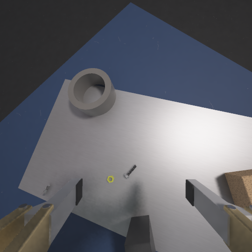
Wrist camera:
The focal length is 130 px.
What is the Euclidean distance between the bolt at pixel x=130, y=171 and the nut at pixel x=108, y=179, in centimeters? Reply in plain English.
Answer:
Roughly 5.1 cm.
What is the Euclidean distance between pixel x=179, y=221 and pixel x=84, y=205, in centimeters? Reply in plain English.
Answer:
Roughly 19.7 cm.
What is the Euclidean distance between pixel x=10, y=72 and pixel x=110, y=190, in centimeters? Reply in plain English.
Answer:
Roughly 165.6 cm.
What is the Euclidean distance between pixel x=161, y=80 and pixel x=34, y=47, in centimeters? Reply in plain English.
Answer:
Roughly 159.0 cm.
Less than 40 cm from the camera: is that where the bolt at pixel x=130, y=171 is?
Answer:
Yep
